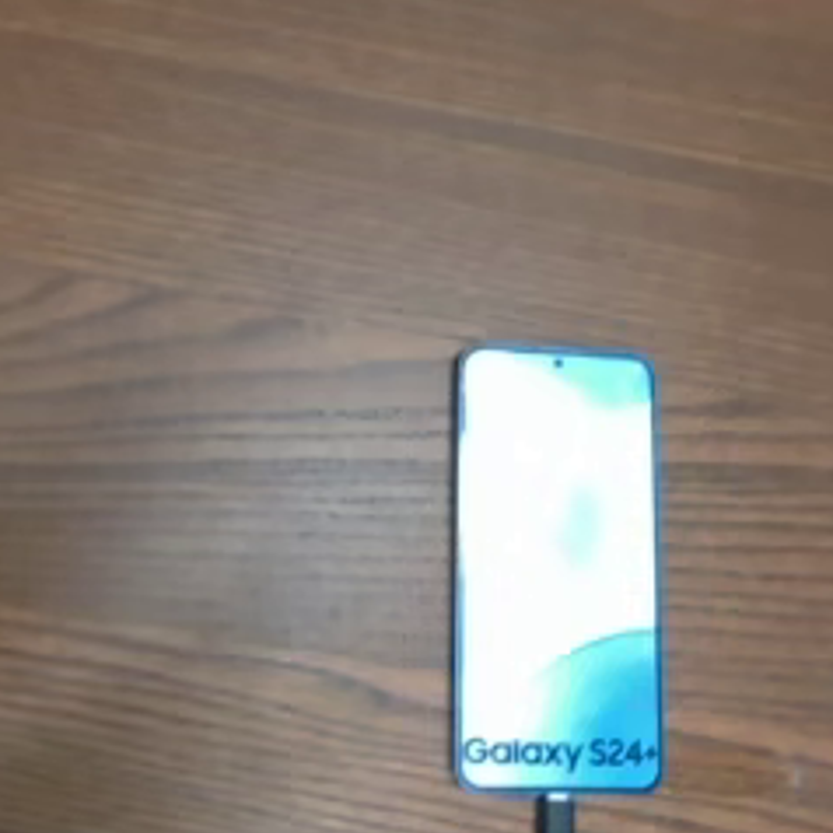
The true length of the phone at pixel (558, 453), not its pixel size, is 6 inches.
